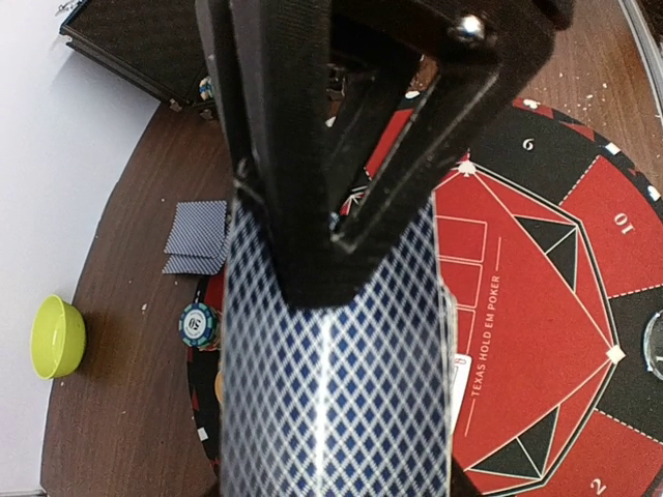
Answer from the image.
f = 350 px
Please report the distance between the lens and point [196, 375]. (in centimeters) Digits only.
30.3
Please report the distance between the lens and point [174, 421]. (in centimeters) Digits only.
29.7
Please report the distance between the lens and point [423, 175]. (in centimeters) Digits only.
6.6
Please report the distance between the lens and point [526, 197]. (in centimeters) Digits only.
26.6
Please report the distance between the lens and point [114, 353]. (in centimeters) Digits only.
34.8
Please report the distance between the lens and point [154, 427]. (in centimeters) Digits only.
30.2
